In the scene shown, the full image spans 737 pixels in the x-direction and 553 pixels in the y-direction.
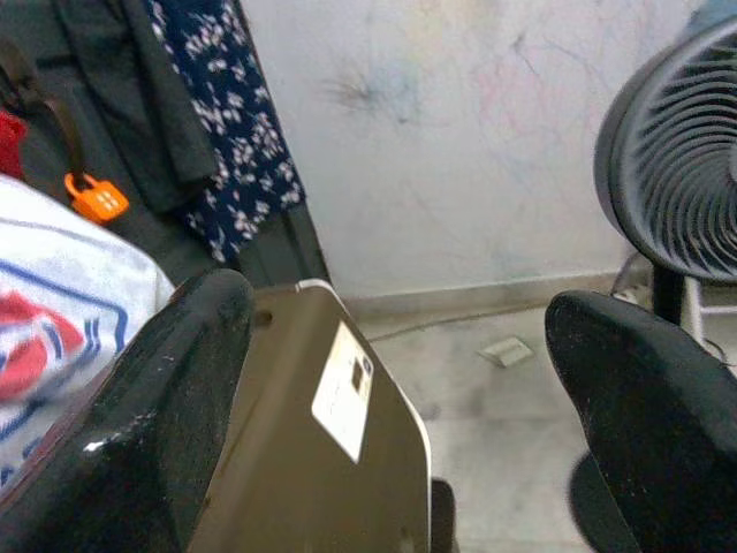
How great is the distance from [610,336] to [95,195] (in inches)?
29.28

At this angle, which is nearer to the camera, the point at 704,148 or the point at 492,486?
the point at 704,148

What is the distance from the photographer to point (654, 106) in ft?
1.469

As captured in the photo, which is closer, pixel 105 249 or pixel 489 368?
pixel 105 249

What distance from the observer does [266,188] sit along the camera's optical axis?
3.627 feet

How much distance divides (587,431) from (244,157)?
1.060m

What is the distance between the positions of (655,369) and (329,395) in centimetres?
25.8

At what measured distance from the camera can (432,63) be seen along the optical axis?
3.857 ft

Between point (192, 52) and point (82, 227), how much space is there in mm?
703

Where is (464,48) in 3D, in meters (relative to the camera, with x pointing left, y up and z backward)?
(-0.233, 0.567, -1.145)

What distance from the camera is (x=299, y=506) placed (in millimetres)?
242

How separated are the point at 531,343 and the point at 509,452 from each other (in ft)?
1.164

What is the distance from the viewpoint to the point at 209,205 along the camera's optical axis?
89.4 centimetres

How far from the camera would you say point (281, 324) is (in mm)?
336

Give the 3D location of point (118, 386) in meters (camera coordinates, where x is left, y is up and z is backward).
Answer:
(0.033, -0.014, -0.060)

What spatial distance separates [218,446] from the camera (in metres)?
0.084

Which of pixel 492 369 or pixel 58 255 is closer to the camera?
pixel 58 255

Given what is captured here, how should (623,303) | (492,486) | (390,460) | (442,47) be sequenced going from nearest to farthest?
1. (623,303)
2. (390,460)
3. (492,486)
4. (442,47)

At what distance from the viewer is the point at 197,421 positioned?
7.2 centimetres

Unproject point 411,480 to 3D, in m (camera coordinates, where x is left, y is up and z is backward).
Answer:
(-0.033, -0.161, -0.371)

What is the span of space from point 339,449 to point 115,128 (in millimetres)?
679

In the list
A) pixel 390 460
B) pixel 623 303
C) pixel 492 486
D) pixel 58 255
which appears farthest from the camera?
pixel 492 486

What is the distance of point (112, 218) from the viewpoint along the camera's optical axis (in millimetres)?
683
